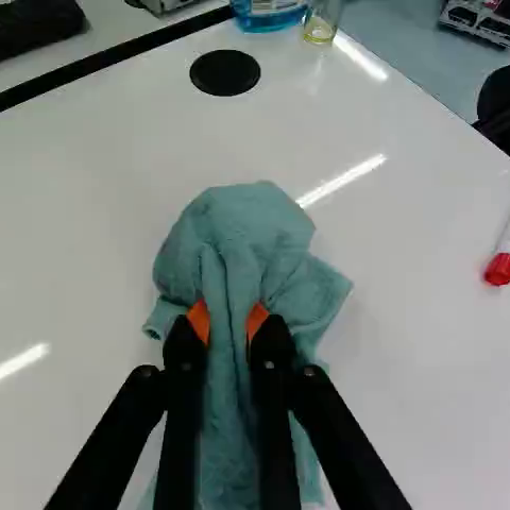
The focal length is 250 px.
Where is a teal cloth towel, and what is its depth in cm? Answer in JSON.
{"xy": [234, 252], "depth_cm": 14.5}
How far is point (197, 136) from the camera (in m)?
0.285
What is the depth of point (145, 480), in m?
0.171
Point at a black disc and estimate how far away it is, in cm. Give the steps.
Pixel: (224, 71)
Opposite edges: (190, 73), (259, 73)
Span in pixels = 259 − 190 = 69 px
Real span ≈ 8.8 cm
Distance from the camera = focal length × real span / span in pixels = 250 × 8.8 / 69 = 31.9 cm
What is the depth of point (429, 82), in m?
1.474
